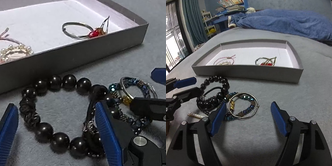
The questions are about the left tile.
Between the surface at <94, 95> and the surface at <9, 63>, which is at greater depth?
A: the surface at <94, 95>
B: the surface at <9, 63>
A
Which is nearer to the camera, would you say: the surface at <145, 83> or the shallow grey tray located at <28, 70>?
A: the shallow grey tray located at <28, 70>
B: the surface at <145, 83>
A
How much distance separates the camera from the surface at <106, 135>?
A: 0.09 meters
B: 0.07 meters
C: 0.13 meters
A
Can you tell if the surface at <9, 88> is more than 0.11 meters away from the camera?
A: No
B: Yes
B
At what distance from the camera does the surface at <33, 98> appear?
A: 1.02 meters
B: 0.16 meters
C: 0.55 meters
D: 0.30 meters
B
